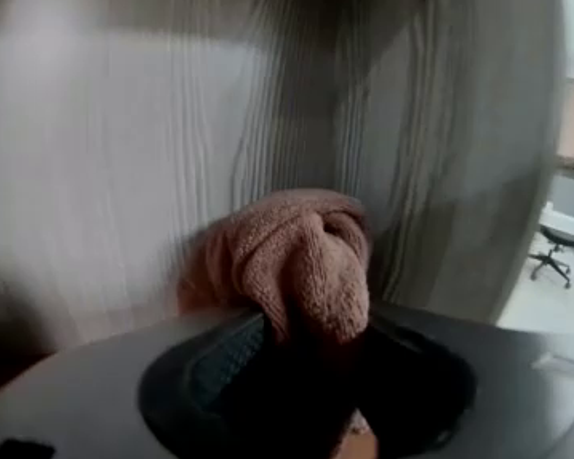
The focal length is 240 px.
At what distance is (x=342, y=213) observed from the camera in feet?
0.325

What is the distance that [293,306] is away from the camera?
9.2 cm

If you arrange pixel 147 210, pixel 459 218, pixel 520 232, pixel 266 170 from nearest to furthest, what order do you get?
pixel 520 232, pixel 459 218, pixel 147 210, pixel 266 170

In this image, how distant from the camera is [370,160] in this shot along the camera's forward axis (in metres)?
0.128

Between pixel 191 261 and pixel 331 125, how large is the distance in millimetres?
127

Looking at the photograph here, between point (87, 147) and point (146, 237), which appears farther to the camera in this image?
point (146, 237)

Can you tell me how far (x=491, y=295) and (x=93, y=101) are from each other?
200 mm

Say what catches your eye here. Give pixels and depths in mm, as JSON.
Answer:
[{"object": "pinkish-brown terry cloth", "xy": [294, 264], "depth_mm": 91}]

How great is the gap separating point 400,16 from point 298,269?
0.131 meters

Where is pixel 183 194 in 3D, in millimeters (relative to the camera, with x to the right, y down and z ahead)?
(-57, -18, 127)

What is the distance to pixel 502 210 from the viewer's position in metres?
0.075

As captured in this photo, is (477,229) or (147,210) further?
(147,210)

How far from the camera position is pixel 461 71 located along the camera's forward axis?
71mm

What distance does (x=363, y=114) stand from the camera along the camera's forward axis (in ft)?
0.407

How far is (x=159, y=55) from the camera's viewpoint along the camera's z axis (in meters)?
0.090

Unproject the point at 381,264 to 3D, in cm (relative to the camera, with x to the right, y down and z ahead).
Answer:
(5.5, 2.2, 13.8)

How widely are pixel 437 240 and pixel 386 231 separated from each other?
0.031 metres

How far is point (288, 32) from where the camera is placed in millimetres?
113
